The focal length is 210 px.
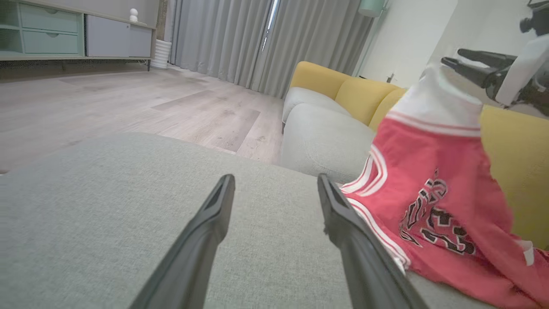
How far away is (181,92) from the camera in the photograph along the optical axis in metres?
2.097

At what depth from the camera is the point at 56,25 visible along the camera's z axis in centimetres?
131.6

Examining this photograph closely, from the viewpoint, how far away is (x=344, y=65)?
3.308 m

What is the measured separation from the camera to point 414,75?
170.6 centimetres

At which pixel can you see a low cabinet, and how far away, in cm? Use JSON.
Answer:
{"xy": [64, 34], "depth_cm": 139.4}

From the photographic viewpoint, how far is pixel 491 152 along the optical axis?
667 mm

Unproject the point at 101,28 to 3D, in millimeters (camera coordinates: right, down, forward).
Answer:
(-1424, -1118, 1647)

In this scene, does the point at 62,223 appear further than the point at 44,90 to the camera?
No

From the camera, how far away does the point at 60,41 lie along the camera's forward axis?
4.528ft

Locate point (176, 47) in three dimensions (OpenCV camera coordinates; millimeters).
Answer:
(-1560, -1856, 3280)

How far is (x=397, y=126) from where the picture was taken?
1.261ft

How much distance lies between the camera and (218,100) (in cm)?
226.1

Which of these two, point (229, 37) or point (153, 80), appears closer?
point (153, 80)

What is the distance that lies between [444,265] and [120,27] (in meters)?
2.644

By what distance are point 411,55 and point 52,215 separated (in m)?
2.420

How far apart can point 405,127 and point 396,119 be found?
22mm

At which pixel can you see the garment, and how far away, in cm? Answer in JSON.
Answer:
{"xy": [429, 193], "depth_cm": 32.5}

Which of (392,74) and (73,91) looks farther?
(392,74)

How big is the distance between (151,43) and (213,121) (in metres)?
1.554
